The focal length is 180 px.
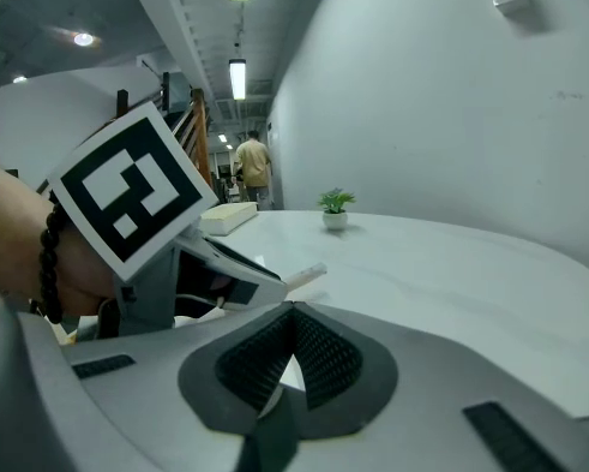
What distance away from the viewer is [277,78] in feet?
7.12

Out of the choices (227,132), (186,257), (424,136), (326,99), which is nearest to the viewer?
(186,257)

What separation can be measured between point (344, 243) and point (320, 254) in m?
0.07

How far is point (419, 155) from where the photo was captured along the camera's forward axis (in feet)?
1.69

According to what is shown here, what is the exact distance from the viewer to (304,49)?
1.13 m

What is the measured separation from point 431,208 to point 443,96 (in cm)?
36.4

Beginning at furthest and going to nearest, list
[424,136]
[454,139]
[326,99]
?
[326,99] > [424,136] > [454,139]

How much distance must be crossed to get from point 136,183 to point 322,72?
1492mm

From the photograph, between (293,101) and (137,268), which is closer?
(137,268)

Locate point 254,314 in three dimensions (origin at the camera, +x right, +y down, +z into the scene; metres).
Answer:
(-0.022, 0.044, 0.099)

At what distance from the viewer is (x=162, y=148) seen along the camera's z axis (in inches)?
2.63

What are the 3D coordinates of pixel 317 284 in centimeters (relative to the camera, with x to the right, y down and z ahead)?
(3.2, 6.8, 25.2)

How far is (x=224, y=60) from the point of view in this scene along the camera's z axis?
5.863 ft

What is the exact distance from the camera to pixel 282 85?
78.93 inches

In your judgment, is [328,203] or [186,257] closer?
[186,257]

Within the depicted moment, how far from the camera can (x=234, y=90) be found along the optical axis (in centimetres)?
224.1

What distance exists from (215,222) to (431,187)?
676mm

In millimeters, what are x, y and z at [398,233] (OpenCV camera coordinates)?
(244, -2, 390)

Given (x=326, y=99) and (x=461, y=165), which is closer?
(x=461, y=165)

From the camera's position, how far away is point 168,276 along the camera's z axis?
0.270ft

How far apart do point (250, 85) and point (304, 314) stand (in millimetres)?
3929

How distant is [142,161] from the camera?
62mm

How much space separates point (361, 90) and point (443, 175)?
0.59m
